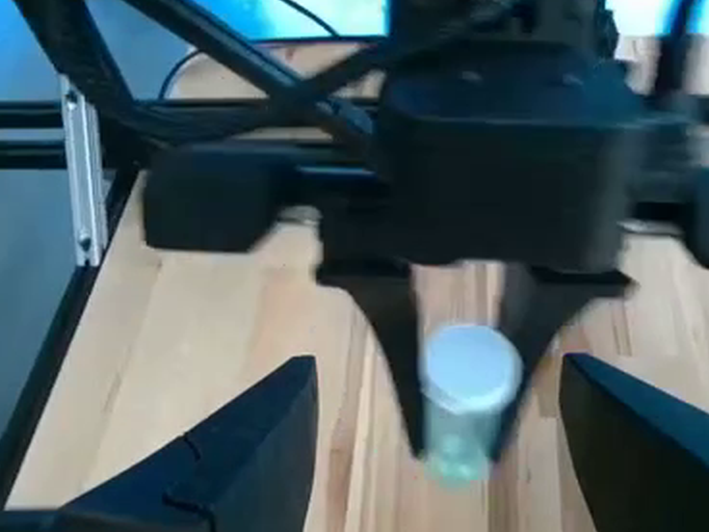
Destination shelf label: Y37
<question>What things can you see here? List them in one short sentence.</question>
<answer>I can see black gripper parts, a small white-capped bottle, a wooden surface, a dark frame with a silver metal bracket, and some cables.</answer>
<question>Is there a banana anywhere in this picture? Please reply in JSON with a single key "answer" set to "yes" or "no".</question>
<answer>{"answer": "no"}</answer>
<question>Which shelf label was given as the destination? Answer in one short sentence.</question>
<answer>The destination shelf label is Y37.</answer>
<question>distance from camera to the medicine bottle at (x=463, y=405)? No need to be exact.</question>
<answer>17 centimeters</answer>
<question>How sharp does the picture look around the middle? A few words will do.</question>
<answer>Blurry, with soft edges</answer>
